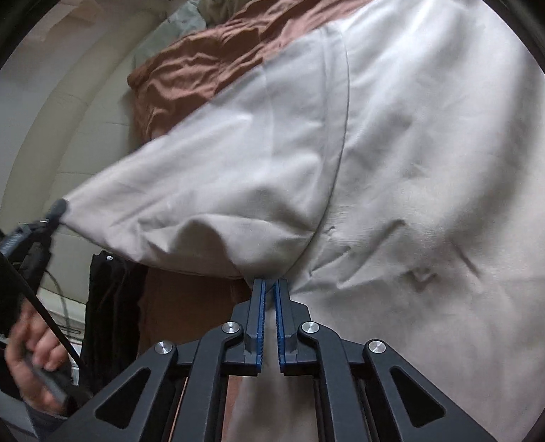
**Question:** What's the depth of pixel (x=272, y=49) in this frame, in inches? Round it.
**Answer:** 9 in.

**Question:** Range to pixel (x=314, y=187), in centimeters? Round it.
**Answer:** 13 cm.

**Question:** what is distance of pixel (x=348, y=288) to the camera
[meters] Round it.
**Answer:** 0.12 m.

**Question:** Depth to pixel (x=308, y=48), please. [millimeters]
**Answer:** 154 mm.

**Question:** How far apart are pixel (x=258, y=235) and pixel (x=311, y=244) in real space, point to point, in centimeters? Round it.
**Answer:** 3 cm.

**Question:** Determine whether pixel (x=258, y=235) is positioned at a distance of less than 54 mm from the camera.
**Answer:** Nope.

